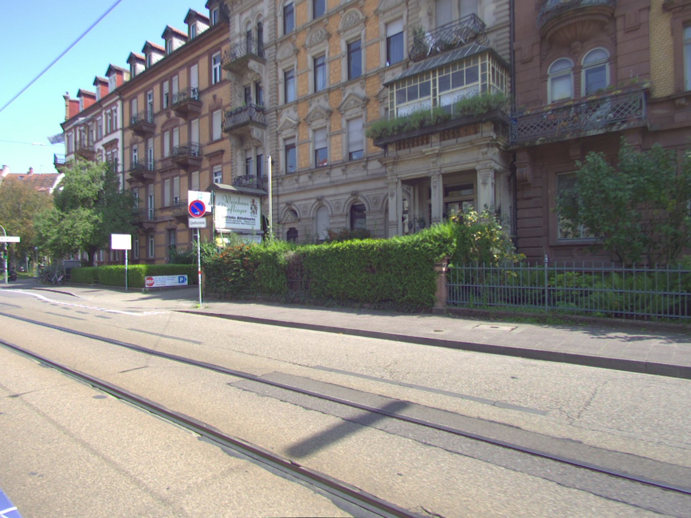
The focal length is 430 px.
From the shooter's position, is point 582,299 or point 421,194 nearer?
point 582,299

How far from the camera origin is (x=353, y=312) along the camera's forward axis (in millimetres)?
12224

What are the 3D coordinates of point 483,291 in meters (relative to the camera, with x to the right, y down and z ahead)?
(3.89, 0.90, 12.55)

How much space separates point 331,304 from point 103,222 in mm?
21825

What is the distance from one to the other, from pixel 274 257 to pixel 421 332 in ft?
23.3

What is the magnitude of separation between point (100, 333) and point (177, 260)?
17.4m

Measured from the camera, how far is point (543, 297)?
11087 millimetres

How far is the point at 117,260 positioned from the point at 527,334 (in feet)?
116

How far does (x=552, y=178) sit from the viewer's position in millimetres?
15152

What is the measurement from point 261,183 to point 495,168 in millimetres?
13428

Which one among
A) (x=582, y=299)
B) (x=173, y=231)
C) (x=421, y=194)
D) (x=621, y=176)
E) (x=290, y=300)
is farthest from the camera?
(x=173, y=231)

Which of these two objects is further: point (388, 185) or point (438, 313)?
point (388, 185)

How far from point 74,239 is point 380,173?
69.5 feet

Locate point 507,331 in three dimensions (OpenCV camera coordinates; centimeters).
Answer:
(328, 143, 902)

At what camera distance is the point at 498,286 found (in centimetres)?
1223

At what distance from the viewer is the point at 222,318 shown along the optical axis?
40.7 ft

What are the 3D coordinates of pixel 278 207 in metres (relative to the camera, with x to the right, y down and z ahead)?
(-3.68, -2.75, 23.45)

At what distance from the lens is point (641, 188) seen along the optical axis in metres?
9.62

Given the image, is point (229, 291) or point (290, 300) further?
point (229, 291)

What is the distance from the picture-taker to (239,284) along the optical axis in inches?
617

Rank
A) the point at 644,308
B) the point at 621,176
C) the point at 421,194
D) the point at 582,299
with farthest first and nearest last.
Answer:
1. the point at 421,194
2. the point at 582,299
3. the point at 621,176
4. the point at 644,308

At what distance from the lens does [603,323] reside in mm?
8937

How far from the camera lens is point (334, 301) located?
1323 cm
